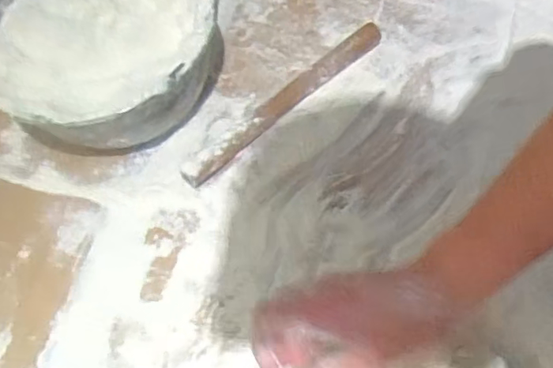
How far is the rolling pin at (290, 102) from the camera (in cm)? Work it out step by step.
Opposite edges: (187, 181), (378, 27)
Actual size ≈ 23.5 cm
Size in pixels = √((378 - 187)² + (181 - 27)²) = 245 px
Focal length ≈ 550 px
Distance from the camera = focal length × actual size / size in pixels = 550 × 23.5 / 245 = 52.8 cm
